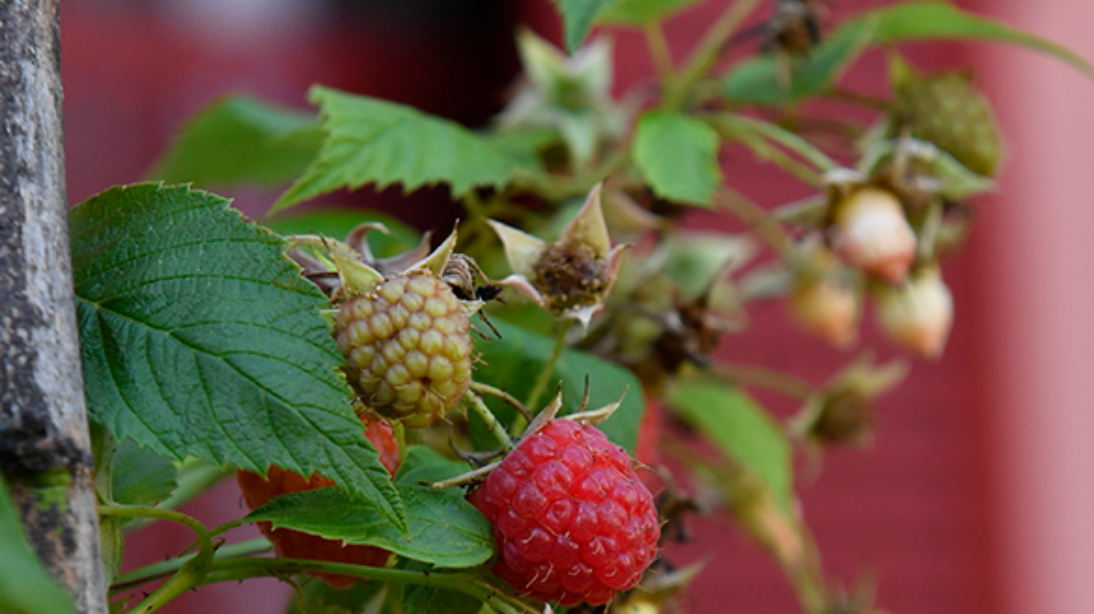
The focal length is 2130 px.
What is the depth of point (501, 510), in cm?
22.7
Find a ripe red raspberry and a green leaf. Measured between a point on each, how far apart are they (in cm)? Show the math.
Ripe red raspberry: pixel (570, 516), depth ≈ 21.9 cm
Green leaf: pixel (211, 340), depth ≈ 21.9 cm
Gap across the image ≈ 4.1 cm
Depth gap = 21.9 − 21.9 = 0.0 cm
Total distance = √(gap across the image² + depth gap²) = √(4.1² + 0.0²) = 4.1 cm
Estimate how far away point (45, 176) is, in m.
0.20
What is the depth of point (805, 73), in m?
0.33
